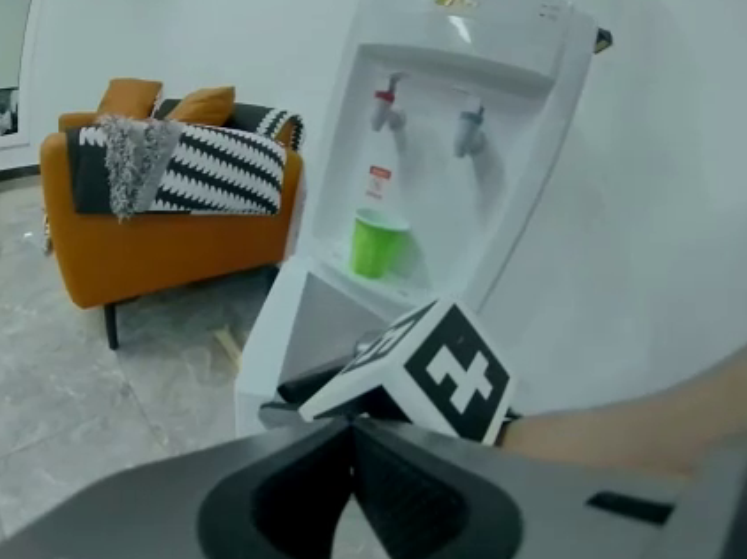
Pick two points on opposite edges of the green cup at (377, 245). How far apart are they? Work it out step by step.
True span ≈ 5.7 cm
Edges: (353, 238), (397, 252)
Apparent span = √((397 − 353)² + (252 − 238)²) = 46 px
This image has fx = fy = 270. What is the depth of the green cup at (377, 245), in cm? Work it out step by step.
Distance from the camera = focal length × true span ÷ apparent span = 270 × 5.7 ÷ 46 = 33.5 cm
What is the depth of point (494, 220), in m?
0.288
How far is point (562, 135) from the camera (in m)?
0.204
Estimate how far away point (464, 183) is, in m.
0.300
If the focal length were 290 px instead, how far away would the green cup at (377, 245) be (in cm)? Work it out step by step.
Distance from the camera = focal length × true span ÷ apparent span = 290 × 5.7 ÷ 46 = 35.9 cm
